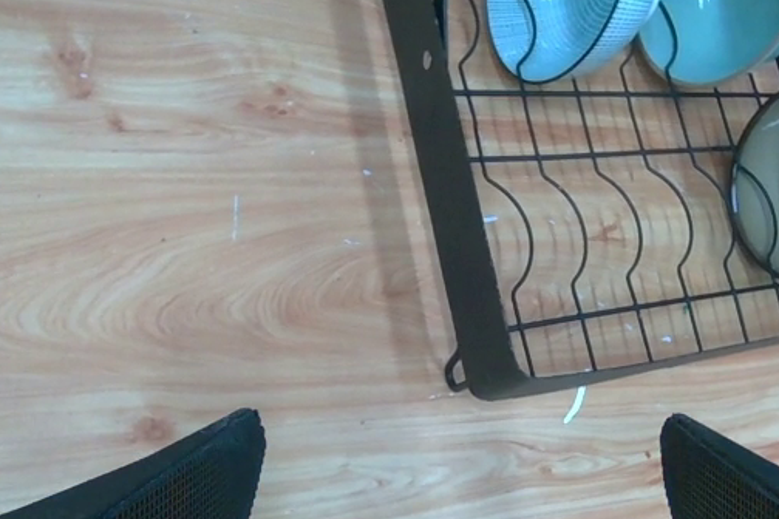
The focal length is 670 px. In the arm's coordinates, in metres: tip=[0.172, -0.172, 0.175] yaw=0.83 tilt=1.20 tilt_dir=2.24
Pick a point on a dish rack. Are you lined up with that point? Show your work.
Dish rack: at (606, 288)
Going straight down, the gripper lands at: (318, 486)
Gap right in the image ≈ 0.153 m
Gap up in the image ≈ 0.118 m
Image right, in the arm's axes = (cos(yaw), sin(yaw)) = (cos(0.83), sin(0.83)) = (0.675, 0.738)
Image up, in the arm's axes = (-sin(yaw), cos(yaw)) = (-0.738, 0.675)
Move = gap right × image right + gap up × image up = 0.153 × (0.675, 0.738) + 0.118 × (-0.738, 0.675) = (0.016, 0.193) m
Goal = tip + move = (0.172, -0.172) + (0.016, 0.193) = (0.188, 0.021) m
Distance to move = √(0.016² + 0.193²) = 0.194 m
Lined up (within 0.02 m)? 0.194 ≥ 0.02, so no
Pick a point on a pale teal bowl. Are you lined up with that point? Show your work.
Pale teal bowl: at (734, 13)
Going straight down, the gripper lands at: (318, 486)
Gap right in the image ≈ 0.214 m
Gap up in the image ≈ 0.286 m
Image right, in the arm's axes = (cos(yaw), sin(yaw)) = (cos(0.83), sin(0.83)) = (0.675, 0.738)
Image up, in the arm's axes = (-sin(yaw), cos(yaw)) = (-0.738, 0.675)
Move = gap right × image right + gap up × image up = 0.214 × (0.675, 0.738) + 0.286 × (-0.738, 0.675) = (-0.067, 0.351) m
Goal = tip + move = (0.172, -0.172) + (-0.067, 0.351) = (0.105, 0.179) m
Distance to move = √((-0.067)² + 0.351²) = 0.357 m
Lined up (within 0.02 m)? 0.357 ≥ 0.02, so no
